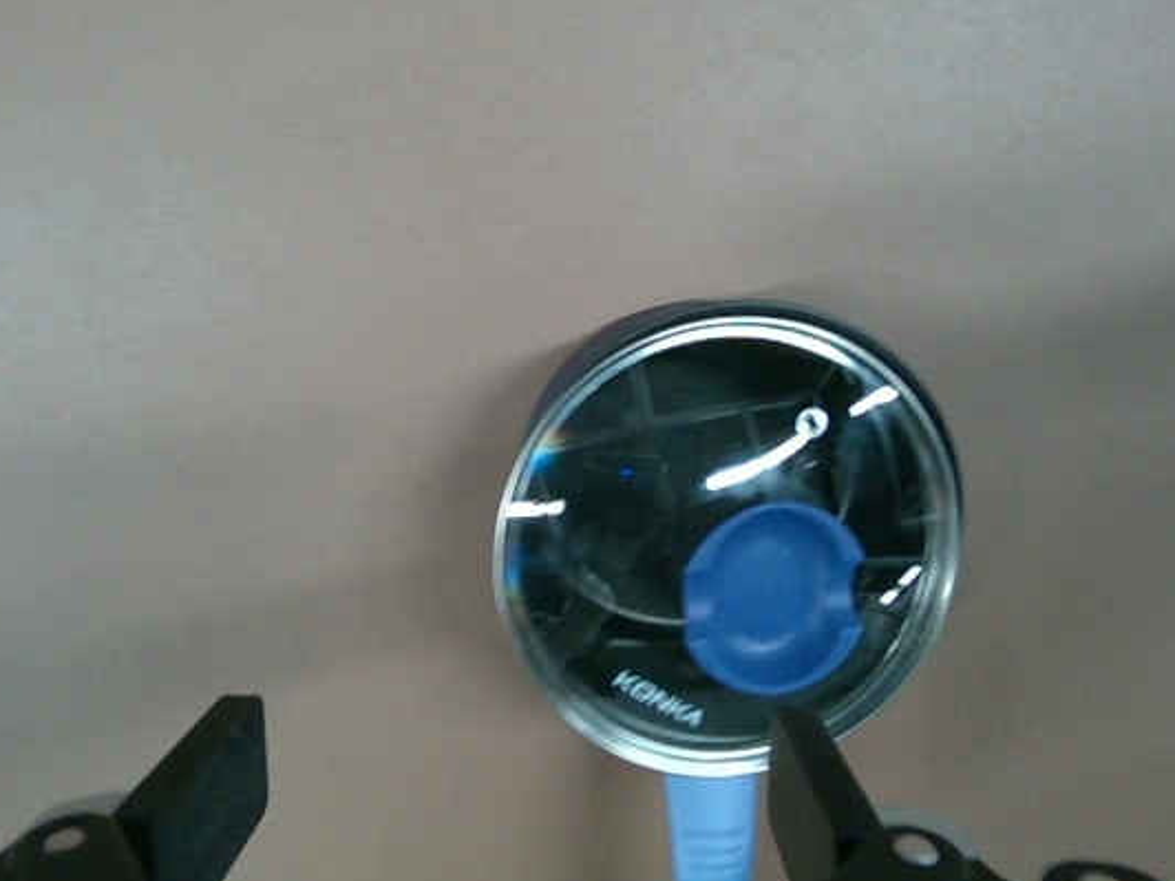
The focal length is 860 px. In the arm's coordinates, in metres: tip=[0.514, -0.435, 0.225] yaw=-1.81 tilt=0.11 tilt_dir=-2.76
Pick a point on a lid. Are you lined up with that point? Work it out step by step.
Lid: at (758, 584)
Where the gripper would land: (516, 535)
Offset right in the image ≈ 0.074 m
Offset up in the image ≈ -0.006 m
Image right, in the arm's axes = (cos(yaw), sin(yaw)) = (cos(-1.81), sin(-1.81)) = (-0.237, -0.972)
Image up, in the arm's axes = (-sin(yaw), cos(yaw)) = (0.972, -0.237)
Move = offset right * image right + offset up * image up = 0.074 * (-0.237, -0.972) + (-0.006) * (0.972, -0.237) = (-0.023, -0.071) m
Goal = tip + move = (0.514, -0.435) + (-0.023, -0.071) = (0.491, -0.506) m
Distance to move = sqrt((-0.023)^2 + (-0.071)^2) = 0.075 m
Lined up (within 0.02 m)? 0.075 >= 0.02, so no
